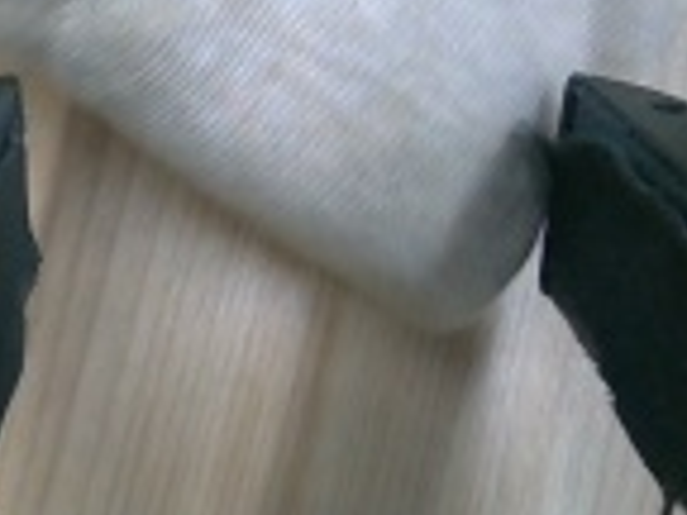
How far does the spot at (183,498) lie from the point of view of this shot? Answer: 114 millimetres
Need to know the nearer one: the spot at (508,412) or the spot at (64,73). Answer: the spot at (64,73)
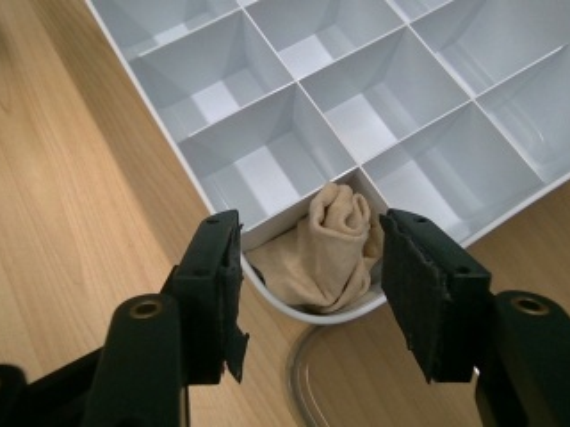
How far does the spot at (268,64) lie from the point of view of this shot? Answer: 245 millimetres
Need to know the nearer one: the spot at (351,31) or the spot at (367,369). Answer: the spot at (367,369)
